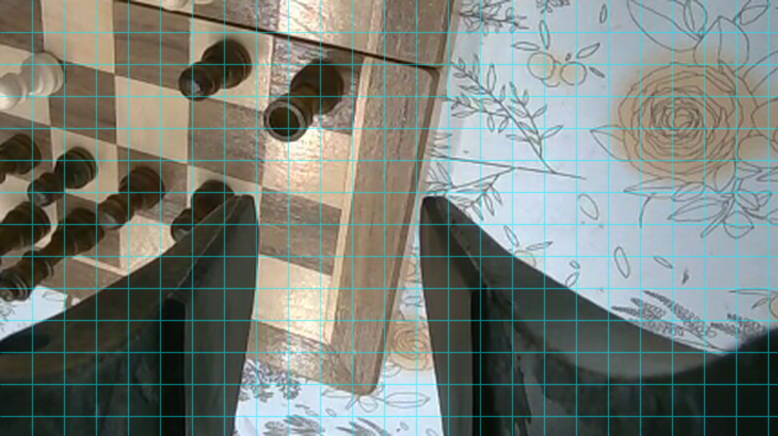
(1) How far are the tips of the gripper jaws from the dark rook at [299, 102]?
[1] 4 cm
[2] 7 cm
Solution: 2
